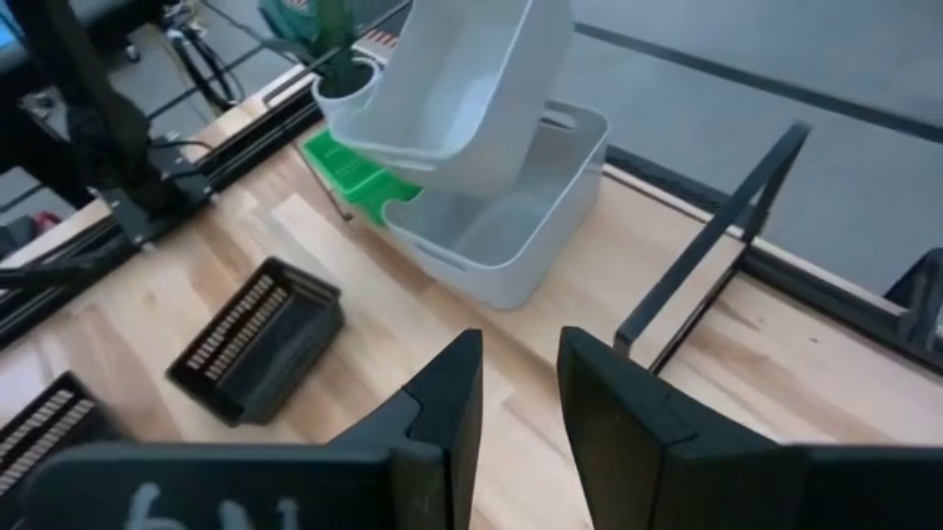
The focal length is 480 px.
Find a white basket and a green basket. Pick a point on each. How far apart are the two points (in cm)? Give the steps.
White basket: at (486, 243), depth ≈ 48.7 cm
Green basket: at (372, 181), depth ≈ 48.2 cm
Difference in the image plane ≈ 13.1 cm
Depth difference = 48.7 - 48.2 = 0.5 cm
Distance = √(difference in the image plane² + depth difference²) = √(13.1² + 0.5²) = 13.1 cm
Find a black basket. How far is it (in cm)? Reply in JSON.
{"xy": [240, 367], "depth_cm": 51.5}
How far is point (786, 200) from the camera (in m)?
1.47
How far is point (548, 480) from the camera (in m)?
0.39
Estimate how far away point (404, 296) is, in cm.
52.7
